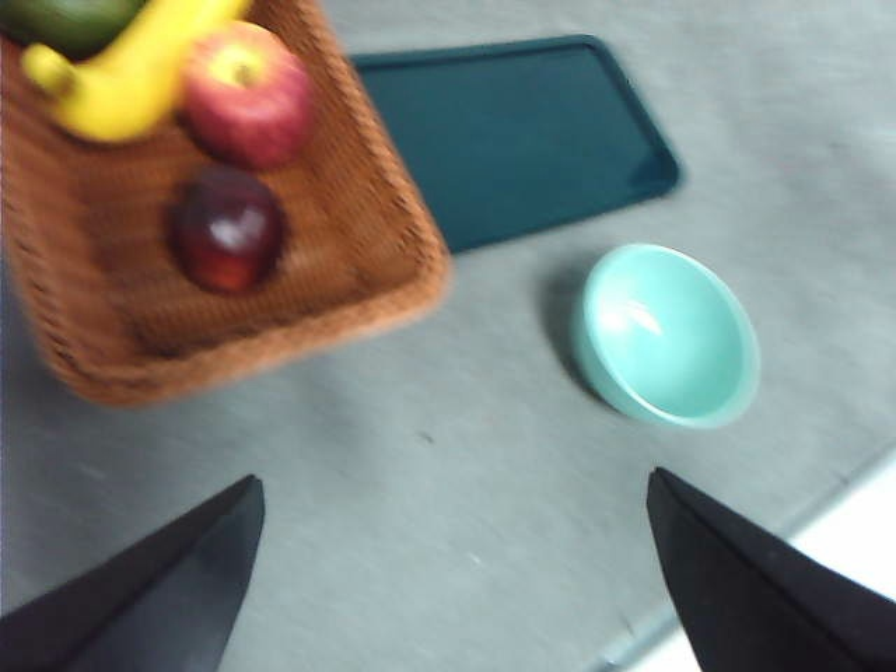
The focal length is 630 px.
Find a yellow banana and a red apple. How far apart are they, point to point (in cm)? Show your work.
Yellow banana: at (133, 72), depth ≈ 33.6 cm
Red apple: at (248, 95), depth ≈ 33.6 cm
Offset in the image plane ≈ 6.2 cm
Depth offset = 33.6 − 33.6 = 0.0 cm
Total distance = √(offset in the image plane² + depth offset²) = √(6.2² + 0.0²) = 6.2 cm
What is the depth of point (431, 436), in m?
0.377
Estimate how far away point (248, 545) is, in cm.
11.4
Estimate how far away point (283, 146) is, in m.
0.356
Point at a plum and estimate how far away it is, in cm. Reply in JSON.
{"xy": [227, 228], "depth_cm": 30.9}
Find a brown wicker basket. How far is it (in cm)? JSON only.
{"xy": [380, 210], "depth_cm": 37.0}
